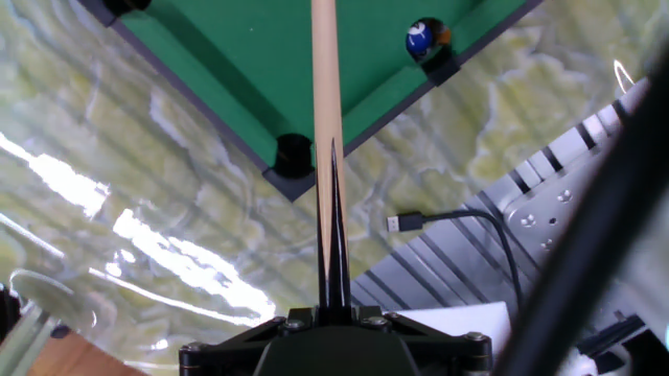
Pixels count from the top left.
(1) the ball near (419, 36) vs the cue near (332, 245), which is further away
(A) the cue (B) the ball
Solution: (B)
